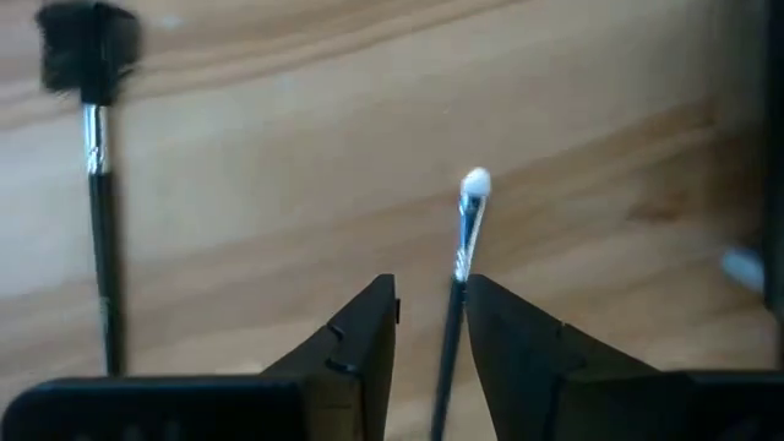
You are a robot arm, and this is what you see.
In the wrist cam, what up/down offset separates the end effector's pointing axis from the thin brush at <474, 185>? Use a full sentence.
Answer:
Measured in the wrist cam image, the thin brush at <474, 185>'s vertical distance from the end effector's aim line is 1.9 cm up.
